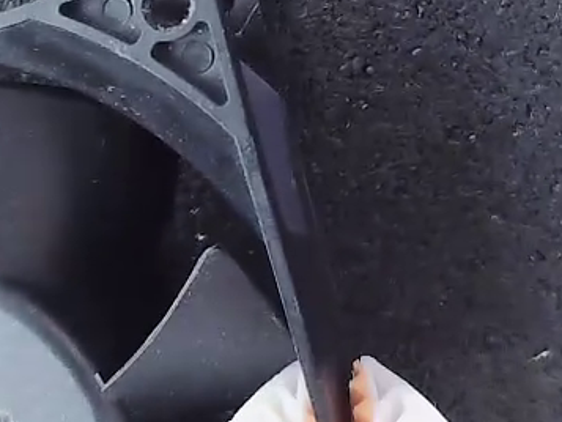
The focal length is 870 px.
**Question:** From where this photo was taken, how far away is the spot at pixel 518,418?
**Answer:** It's 12.4 cm away.

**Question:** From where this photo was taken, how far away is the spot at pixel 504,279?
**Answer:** It's 11.8 cm away.

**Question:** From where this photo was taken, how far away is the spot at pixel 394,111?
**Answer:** It's 11.4 cm away.

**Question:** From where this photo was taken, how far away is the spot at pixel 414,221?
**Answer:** It's 11.7 cm away.

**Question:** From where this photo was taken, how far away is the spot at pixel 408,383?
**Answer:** It's 12.4 cm away.

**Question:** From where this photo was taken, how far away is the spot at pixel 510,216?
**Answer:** It's 11.6 cm away.

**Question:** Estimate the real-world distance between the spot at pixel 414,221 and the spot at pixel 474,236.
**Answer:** Looks like 0.9 cm.

